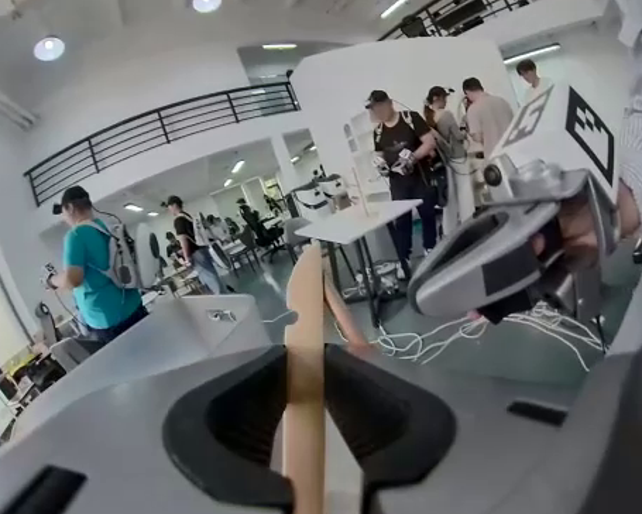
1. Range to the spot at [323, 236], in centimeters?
133.7 centimeters, roughly.
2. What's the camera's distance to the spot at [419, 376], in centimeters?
Roughly 9.4 centimeters from the viewpoint.
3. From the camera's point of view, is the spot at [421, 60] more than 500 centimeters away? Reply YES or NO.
NO
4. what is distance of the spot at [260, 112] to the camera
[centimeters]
About 427.3 centimeters.
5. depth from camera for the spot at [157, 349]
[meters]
0.336 meters, roughly.
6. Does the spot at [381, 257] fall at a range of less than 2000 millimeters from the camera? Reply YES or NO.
NO
